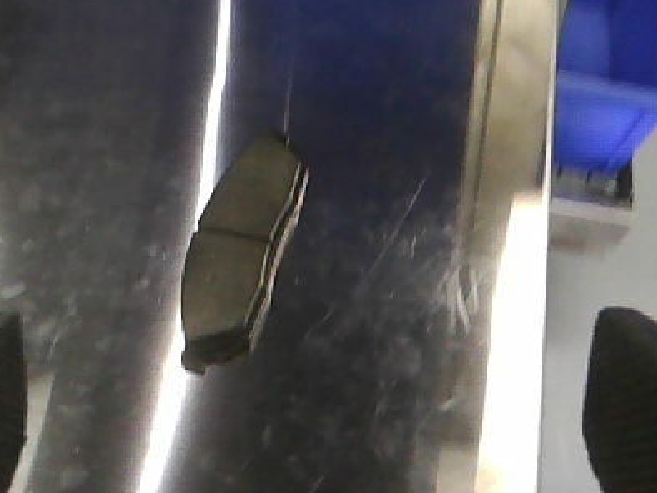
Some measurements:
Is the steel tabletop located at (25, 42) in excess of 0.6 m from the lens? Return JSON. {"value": false}
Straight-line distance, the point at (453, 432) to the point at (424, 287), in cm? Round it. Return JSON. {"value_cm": 6}
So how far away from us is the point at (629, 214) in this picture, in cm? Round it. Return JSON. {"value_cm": 104}
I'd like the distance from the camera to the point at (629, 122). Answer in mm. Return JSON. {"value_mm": 951}
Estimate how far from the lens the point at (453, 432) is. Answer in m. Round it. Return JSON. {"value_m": 0.32}
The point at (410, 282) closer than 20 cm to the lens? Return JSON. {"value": false}
